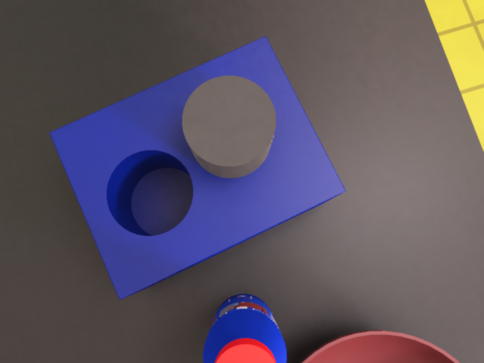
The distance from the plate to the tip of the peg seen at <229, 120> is 0.039 metres.
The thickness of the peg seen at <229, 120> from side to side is 0.051 metres.
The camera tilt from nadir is 9 deg.
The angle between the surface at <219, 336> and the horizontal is 71 deg.
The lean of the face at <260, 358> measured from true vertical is 90 deg.
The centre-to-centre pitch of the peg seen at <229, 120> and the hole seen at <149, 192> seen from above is 0.061 metres.
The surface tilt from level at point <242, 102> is 0 deg.
